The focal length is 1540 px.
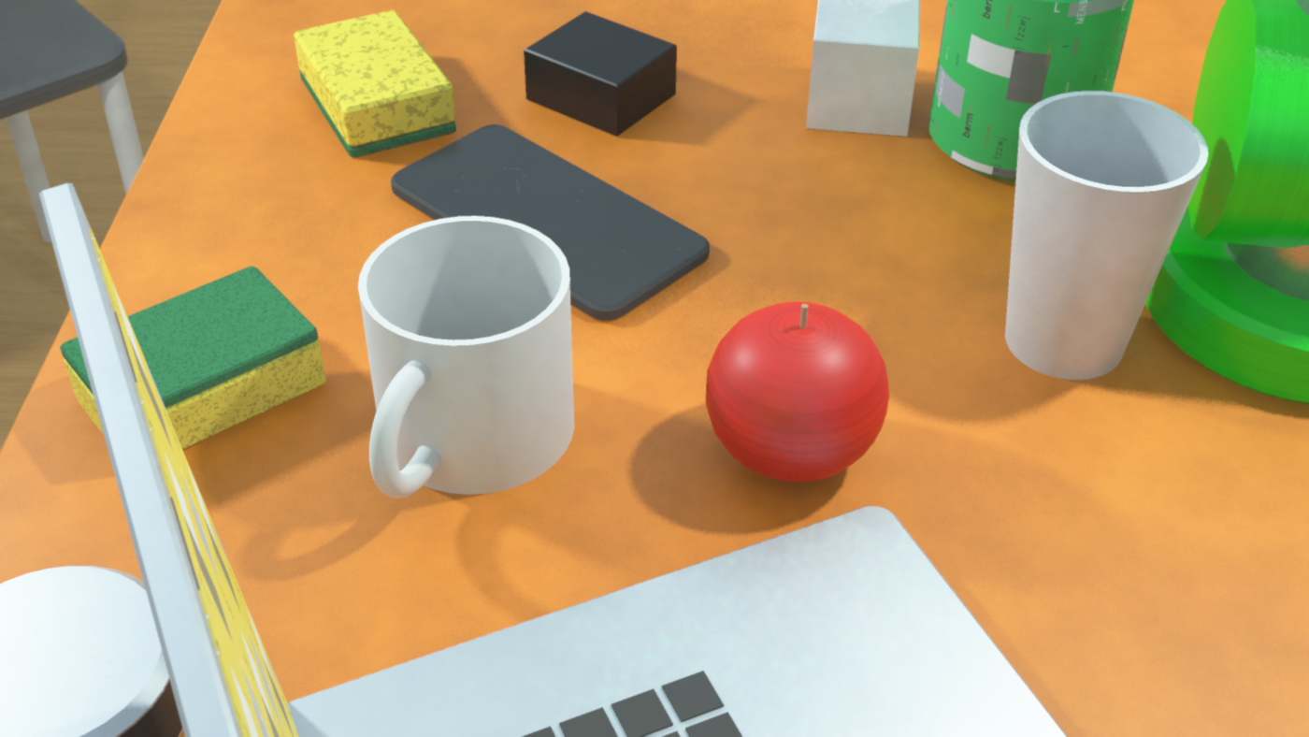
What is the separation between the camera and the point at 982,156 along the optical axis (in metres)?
0.777

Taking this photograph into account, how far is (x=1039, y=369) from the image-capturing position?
2.212 ft

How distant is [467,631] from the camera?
56.3 centimetres

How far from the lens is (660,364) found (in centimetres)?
67.6

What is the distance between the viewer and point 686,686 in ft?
1.737

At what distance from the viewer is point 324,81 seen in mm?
799

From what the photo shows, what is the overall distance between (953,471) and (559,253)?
0.183m

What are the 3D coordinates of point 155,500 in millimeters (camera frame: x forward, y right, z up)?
(295, -95, -25)

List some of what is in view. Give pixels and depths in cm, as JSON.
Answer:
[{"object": "cup", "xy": [1093, 228], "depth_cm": 60.9}, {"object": "sponge", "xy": [375, 83], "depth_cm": 79.5}]

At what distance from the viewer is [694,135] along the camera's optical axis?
0.816 meters

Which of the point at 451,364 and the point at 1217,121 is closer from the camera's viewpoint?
the point at 451,364

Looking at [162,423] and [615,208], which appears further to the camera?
[615,208]

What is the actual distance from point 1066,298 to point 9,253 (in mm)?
1832

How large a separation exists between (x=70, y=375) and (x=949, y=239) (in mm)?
406

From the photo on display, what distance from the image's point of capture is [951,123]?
2.567ft

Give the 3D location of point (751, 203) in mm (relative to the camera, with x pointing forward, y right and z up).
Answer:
(769, 48, 82)

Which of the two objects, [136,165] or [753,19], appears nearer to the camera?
[753,19]

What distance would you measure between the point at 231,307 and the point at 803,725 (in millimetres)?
304
